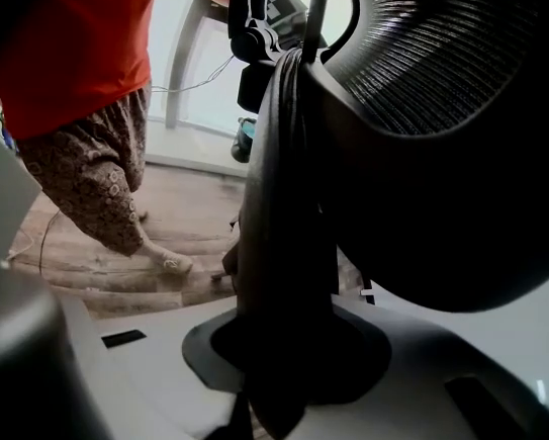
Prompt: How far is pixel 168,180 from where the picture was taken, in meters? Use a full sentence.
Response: In this image, the depth of pixel 168,180 is roughly 0.944 m.

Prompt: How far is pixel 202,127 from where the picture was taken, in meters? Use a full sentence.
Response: In this image, the depth of pixel 202,127 is roughly 1.046 m.

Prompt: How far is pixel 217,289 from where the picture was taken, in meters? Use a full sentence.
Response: In this image, the depth of pixel 217,289 is roughly 0.898 m.

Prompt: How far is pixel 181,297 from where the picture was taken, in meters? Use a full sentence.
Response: In this image, the depth of pixel 181,297 is roughly 0.769 m.

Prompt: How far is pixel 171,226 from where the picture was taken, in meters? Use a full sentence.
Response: In this image, the depth of pixel 171,226 is roughly 0.880 m.

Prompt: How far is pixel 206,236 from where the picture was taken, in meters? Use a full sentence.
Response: In this image, the depth of pixel 206,236 is roughly 0.982 m.

